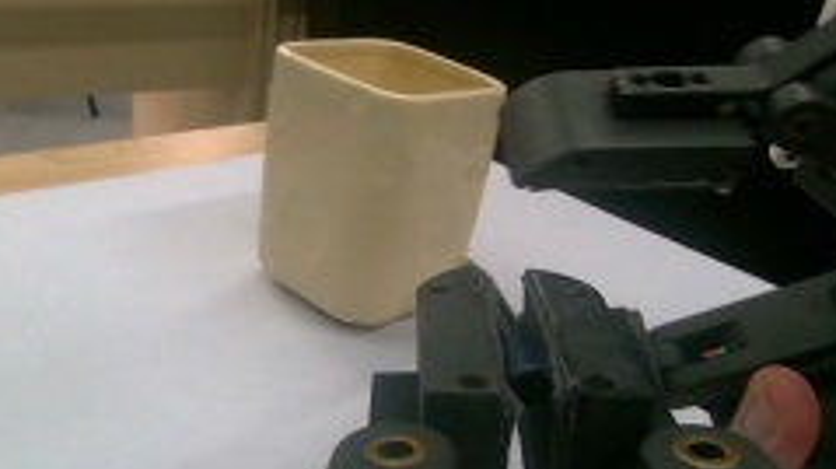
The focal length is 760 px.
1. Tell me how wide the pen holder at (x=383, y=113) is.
3.8in.
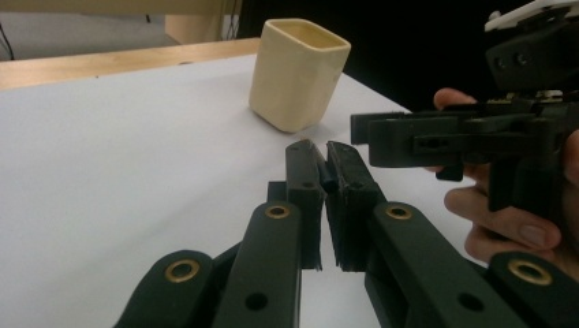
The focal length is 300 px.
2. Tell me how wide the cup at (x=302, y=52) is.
3.9in.
